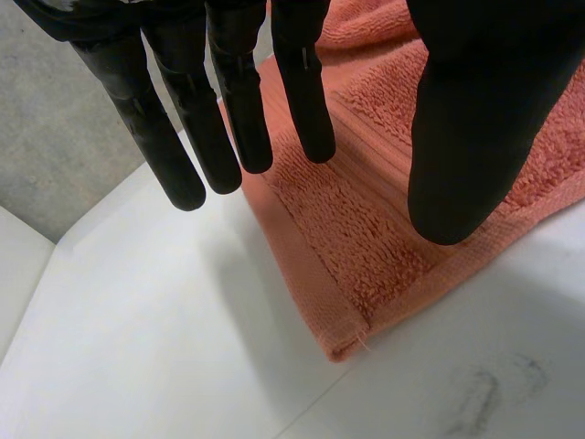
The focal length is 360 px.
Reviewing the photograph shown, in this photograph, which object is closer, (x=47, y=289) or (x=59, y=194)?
(x=47, y=289)

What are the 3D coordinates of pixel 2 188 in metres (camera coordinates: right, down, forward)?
(-0.419, -0.049, 0.512)

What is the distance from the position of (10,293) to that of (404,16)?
1.532 ft

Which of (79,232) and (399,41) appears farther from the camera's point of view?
(79,232)

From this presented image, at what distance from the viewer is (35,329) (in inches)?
12.55

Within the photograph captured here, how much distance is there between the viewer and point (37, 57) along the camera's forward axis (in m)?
0.48

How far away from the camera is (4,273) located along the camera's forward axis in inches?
16.22

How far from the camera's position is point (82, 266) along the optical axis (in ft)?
1.19

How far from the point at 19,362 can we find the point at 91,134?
0.35 m

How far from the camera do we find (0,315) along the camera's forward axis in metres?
0.36

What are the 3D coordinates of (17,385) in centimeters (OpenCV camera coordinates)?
(-20.0, 11.8, 25.8)

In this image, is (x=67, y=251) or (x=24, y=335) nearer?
(x=24, y=335)

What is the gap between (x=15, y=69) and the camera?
472 millimetres

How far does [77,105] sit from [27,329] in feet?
1.08

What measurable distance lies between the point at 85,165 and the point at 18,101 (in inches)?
4.42

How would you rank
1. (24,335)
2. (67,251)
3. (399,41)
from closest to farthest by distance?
1. (399,41)
2. (24,335)
3. (67,251)

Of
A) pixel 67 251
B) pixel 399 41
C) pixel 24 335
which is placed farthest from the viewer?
pixel 67 251

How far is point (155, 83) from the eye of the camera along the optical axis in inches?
21.19

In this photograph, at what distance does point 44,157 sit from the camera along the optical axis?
20.43 inches

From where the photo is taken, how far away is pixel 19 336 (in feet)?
1.10

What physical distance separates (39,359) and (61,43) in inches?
16.75

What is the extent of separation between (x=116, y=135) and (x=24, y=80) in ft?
0.42

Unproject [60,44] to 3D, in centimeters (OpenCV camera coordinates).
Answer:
(-31.4, -24.1, 48.0)
